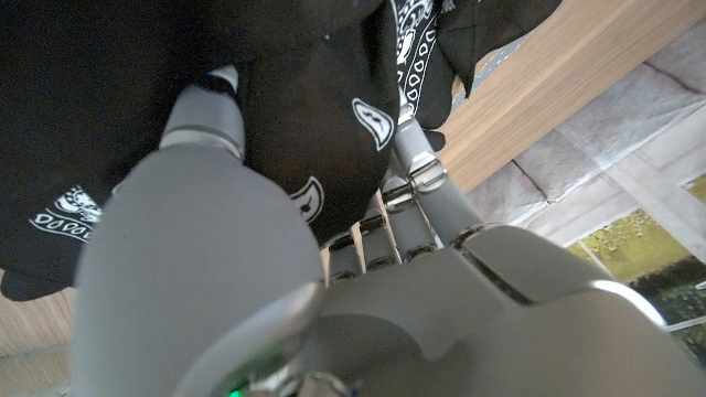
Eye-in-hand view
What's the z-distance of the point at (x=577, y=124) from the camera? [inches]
about 12.5in
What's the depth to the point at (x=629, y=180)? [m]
about 0.344m
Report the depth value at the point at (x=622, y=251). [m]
about 0.345m
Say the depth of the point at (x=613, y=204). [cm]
about 35.4cm
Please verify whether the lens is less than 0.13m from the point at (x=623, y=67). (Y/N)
N
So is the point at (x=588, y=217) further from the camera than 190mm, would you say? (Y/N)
Y
